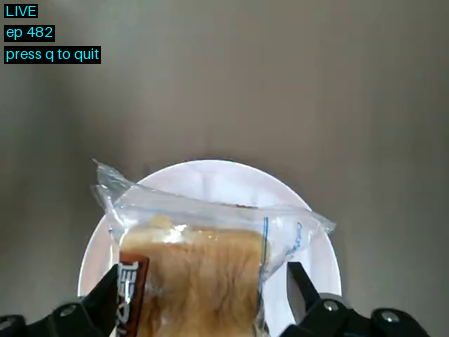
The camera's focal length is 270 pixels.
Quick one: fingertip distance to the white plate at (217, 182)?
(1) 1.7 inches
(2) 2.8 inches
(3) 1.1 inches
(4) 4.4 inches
(2)

